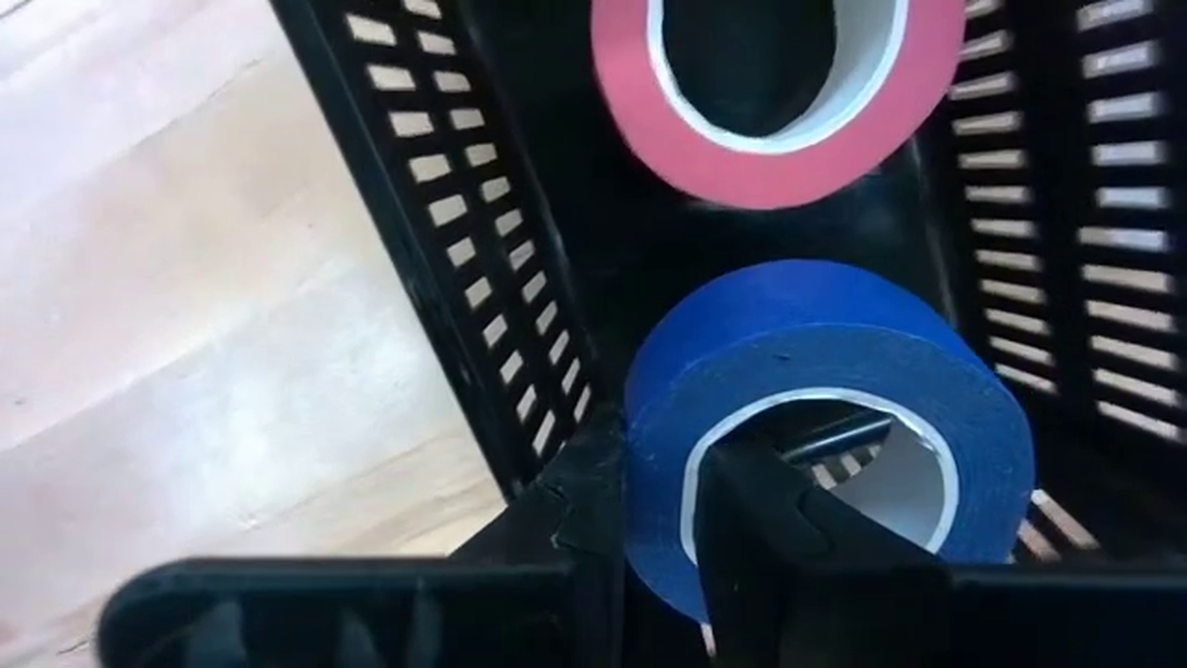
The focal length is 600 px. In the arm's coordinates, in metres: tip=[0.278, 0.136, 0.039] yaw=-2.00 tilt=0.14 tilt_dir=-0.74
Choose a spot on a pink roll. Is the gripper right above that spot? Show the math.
Pink roll: pixel (739, 143)
Spot straight below the gripper: (653, 445)
Gap right in the image ~ 0.015 m
Gap up in the image ~ 0.053 m
Image right, in the arm's axes = (cos(yaw), sin(yaw)) = (cos(-2.00), sin(-2.00)) = (-0.416, -0.909)
Image up, in the arm's axes = (-sin(yaw), cos(yaw)) = (0.909, -0.416)
Move = gap right * image right + gap up * image up = 0.015 * (-0.416, -0.909) + 0.053 * (0.909, -0.416) = (0.042, -0.036) m
Goal = tip + move = (0.278, 0.136) + (0.042, -0.036) = (0.320, 0.100) m
Distance to move = sqrt(0.042**2 + (-0.036)**2) = 0.055 m
Lined up (within 0.02 m)? 0.055 >= 0.02, so no
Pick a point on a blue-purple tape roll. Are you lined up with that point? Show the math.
Blue-purple tape roll: pixel (816, 353)
Spot straight below the gripper: (653, 445)
Gap right in the image ~ 0.018 m
Gap up in the image ~ 0.023 m
Image right, in the arm's axes = (cos(yaw), sin(yaw)) = (cos(-2.00), sin(-2.00)) = (-0.416, -0.909)
Image up, in the arm's axes = (-sin(yaw), cos(yaw)) = (0.909, -0.416)
Move = gap right * image right + gap up * image up = 0.018 * (-0.416, -0.909) + 0.023 * (0.909, -0.416) = (0.013, -0.026) m
Goal = tip + move = (0.278, 0.136) + (0.013, -0.026) = (0.291, 0.110) m
Distance to move = sqrt(0.013**2 + (-0.026)**2) = 0.029 m
Lined up (within 0.02 m)? 0.029 >= 0.02, so no
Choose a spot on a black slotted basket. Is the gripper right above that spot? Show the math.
Black slotted basket: pixel (466, 316)
Spot straight below the gripper: (653, 445)
Gap right in the image ~ -0.030 m
Gap up in the image ~ 0.026 m
Image right, in the arm's axes = (cos(yaw), sin(yaw)) = (cos(-2.00), sin(-2.00)) = (-0.416, -0.909)
Image up, in the arm's axes = (-sin(yaw), cos(yaw)) = (0.909, -0.416)
Move = gap right * image right + gap up * image up = -0.030 * (-0.416, -0.909) + 0.026 * (0.909, -0.416) = (0.036, 0.016) m
Goal = tip + move = (0.278, 0.136) + (0.036, 0.016) = (0.314, 0.152) m
Distance to move = sqrt(0.036**2 + 0.016**2) = 0.039 m
Lined up (within 0.02 m)? 0.039 >= 0.02, so no
